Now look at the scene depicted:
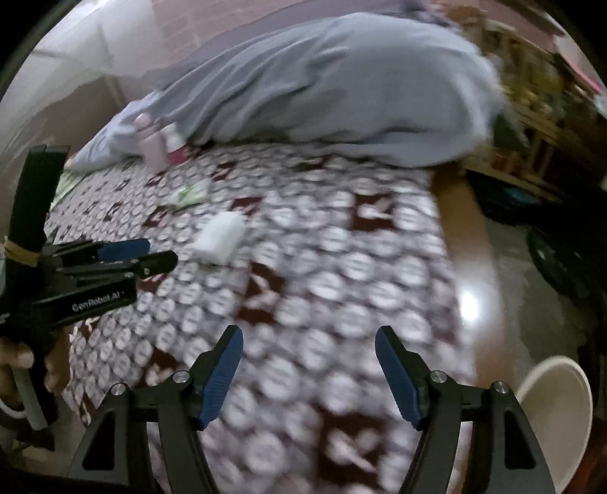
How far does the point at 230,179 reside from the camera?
35.9 centimetres

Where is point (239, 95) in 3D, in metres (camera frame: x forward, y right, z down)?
(0.290, -0.106, -0.280)

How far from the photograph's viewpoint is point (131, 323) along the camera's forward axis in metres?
0.221

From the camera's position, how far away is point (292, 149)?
1.156ft

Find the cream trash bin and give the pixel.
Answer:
(558, 414)

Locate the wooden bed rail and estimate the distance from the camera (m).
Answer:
(467, 266), 0.189 m

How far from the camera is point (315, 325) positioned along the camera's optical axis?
0.174 m

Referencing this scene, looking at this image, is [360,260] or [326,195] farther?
[326,195]

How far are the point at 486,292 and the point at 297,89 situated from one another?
0.312 m

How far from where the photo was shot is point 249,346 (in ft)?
0.565

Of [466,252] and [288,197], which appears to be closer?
[466,252]

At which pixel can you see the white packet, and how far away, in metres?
(222, 236), 0.235 metres

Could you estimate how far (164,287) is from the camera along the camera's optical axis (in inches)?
9.80

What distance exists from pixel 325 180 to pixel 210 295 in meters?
0.191

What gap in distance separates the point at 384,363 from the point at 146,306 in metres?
0.268

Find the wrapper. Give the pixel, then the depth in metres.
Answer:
(192, 194), 0.335 metres

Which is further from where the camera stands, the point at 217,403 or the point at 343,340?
the point at 343,340

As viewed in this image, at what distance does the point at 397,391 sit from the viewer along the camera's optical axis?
3.16 inches

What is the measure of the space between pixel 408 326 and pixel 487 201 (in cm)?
94.6

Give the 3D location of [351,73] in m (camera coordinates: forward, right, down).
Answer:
(0.188, 0.050, -0.216)

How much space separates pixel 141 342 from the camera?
201 mm
